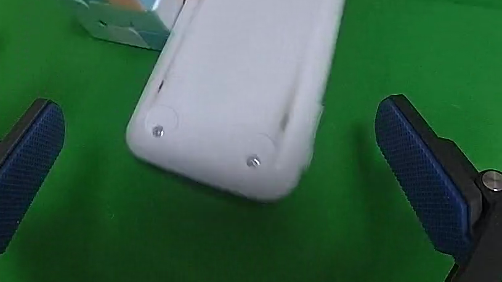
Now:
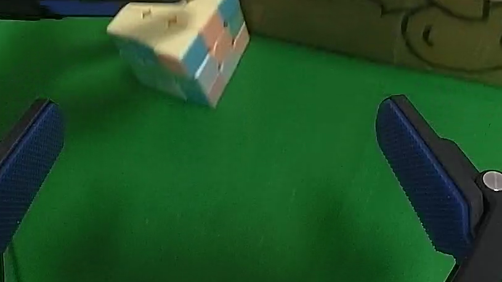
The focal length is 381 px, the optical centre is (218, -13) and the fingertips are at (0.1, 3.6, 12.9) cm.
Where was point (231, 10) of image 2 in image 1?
out of view
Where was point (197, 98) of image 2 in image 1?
[158, 40]
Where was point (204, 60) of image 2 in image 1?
out of view
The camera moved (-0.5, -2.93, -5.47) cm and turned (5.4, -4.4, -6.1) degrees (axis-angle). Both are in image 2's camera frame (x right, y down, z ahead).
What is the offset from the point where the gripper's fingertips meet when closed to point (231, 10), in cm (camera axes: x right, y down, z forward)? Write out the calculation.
Match in image 1: out of view, so can't triangulate
Depth: about 21.3 cm
Right of the camera = (x - centre x) * depth / focal length = (231 - 218) * 21.3 / 381 = 0.7 cm
Down from the camera = (y - centre y) * depth / focal length = (10 - (-13)) * 21.3 / 381 = 1.3 cm
From the fingertips = (right, down, depth) - fingertips = (0.7, 1.3, 21.3) - (0.1, 3.6, 12.9) = (0.6, -2.3, 8.4) cm
Between the fingers? no
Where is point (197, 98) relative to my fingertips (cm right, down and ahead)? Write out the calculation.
Match in image 1: (158, 40)
Lens distortion: too large to triangulate
Depth: about 21.2 cm
Right of the camera: about -1.2 cm
Down from the camera: about 6.4 cm
From the fingertips = (right, down, depth) - fingertips = (-1.2, 6.4, 21.2) - (0.1, 3.6, 12.9) = (-1.3, 2.8, 8.3) cm
Between the fingers? no
